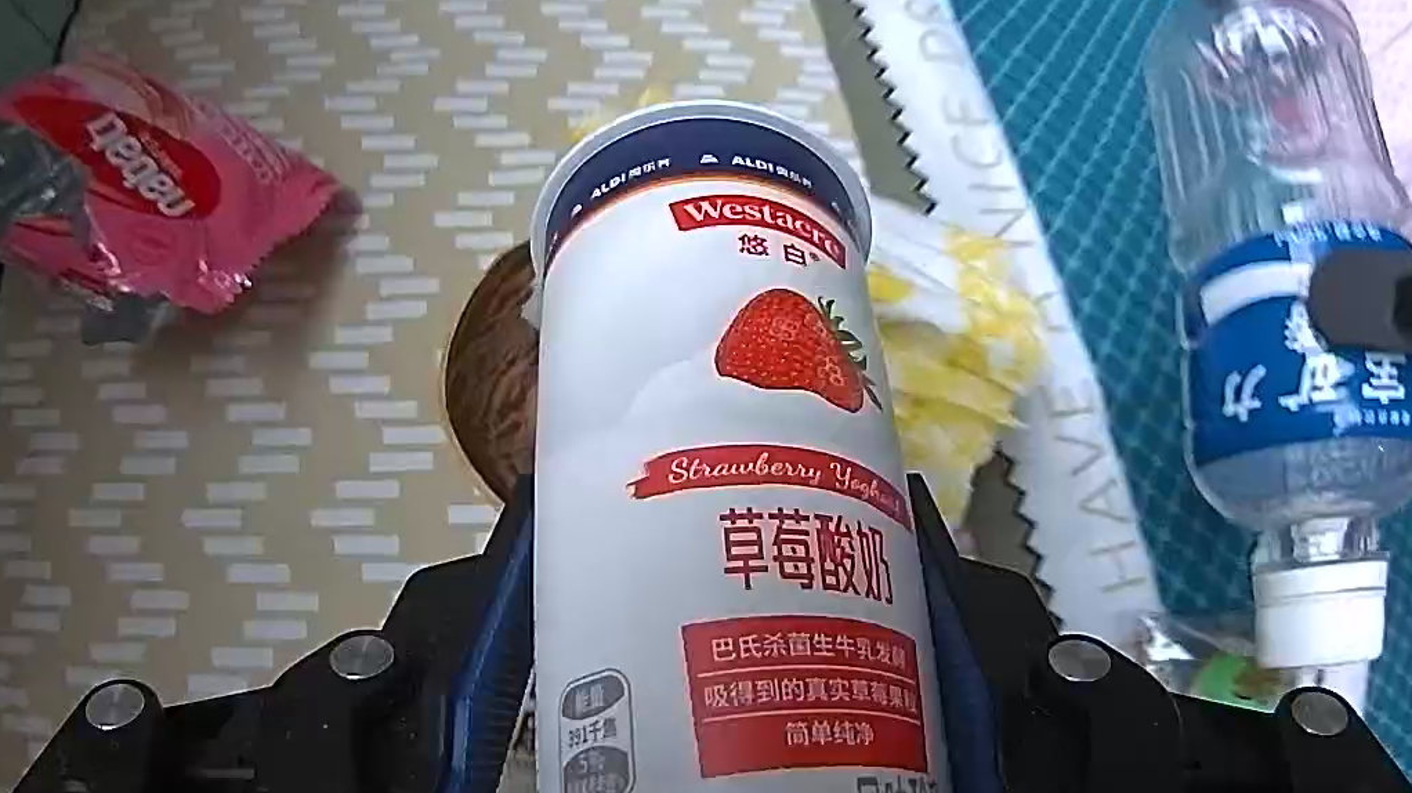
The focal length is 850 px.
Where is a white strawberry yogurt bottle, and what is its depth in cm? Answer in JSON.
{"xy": [741, 741], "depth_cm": 6.7}
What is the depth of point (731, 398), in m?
0.09
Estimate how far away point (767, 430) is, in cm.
9.1
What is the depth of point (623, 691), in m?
0.07
